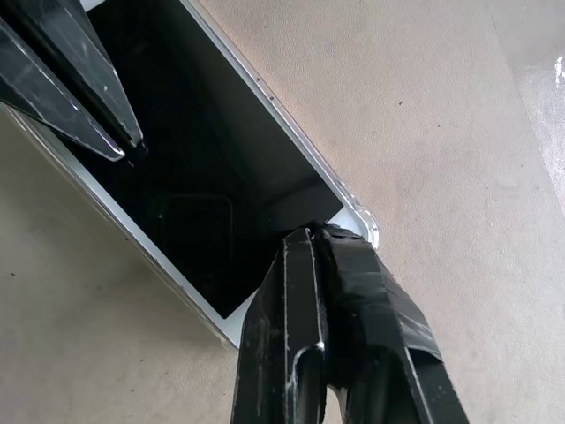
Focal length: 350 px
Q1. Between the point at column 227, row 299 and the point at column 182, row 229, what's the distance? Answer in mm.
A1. 23 millimetres

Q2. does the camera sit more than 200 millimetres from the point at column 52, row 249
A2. No

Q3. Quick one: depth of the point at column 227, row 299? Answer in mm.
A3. 96 millimetres

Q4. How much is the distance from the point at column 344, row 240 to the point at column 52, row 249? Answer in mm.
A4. 77 millimetres

